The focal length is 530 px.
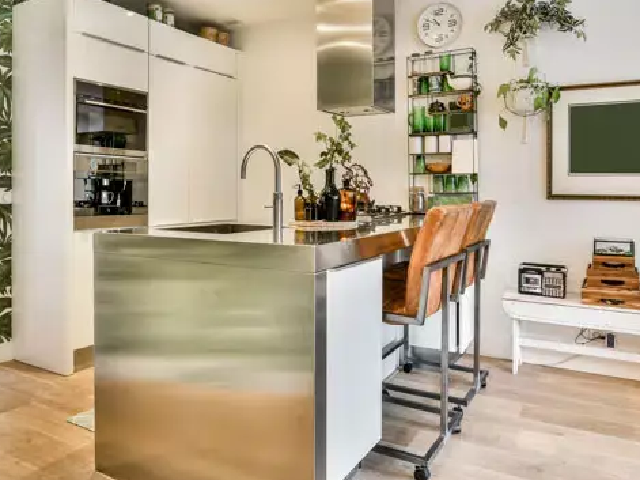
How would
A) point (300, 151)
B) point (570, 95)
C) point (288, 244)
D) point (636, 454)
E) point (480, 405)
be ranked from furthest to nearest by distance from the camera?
point (300, 151), point (570, 95), point (480, 405), point (636, 454), point (288, 244)

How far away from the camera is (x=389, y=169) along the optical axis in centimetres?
403

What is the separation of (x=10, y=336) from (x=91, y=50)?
197 cm

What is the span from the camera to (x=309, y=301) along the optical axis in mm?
1567

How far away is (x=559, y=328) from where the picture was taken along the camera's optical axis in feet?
11.9

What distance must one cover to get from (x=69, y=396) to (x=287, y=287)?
1.95 meters

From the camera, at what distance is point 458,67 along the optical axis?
12.2ft

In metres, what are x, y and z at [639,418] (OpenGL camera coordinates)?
(1.57, -0.87, -2.87)

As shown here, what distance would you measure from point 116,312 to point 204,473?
654mm

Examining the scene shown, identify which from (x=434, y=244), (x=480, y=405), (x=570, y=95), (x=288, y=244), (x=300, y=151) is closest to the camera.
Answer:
(x=288, y=244)

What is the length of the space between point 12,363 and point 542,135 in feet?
12.4

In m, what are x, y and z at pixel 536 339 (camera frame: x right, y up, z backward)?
(1.36, -0.62, -3.62)

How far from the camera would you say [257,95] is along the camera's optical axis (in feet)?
14.9

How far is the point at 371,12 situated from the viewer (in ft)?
10.9

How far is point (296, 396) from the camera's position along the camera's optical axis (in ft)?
5.32

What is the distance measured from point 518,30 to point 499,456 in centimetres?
252

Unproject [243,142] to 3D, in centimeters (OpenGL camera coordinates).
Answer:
(-69, 87, -464)

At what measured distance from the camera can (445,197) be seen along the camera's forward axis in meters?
3.83

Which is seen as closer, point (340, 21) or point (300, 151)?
point (340, 21)

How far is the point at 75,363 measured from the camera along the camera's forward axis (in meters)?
3.31

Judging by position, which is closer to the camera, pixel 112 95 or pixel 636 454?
pixel 636 454

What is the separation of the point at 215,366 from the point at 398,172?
2.59 meters

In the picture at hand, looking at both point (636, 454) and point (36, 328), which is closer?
point (636, 454)
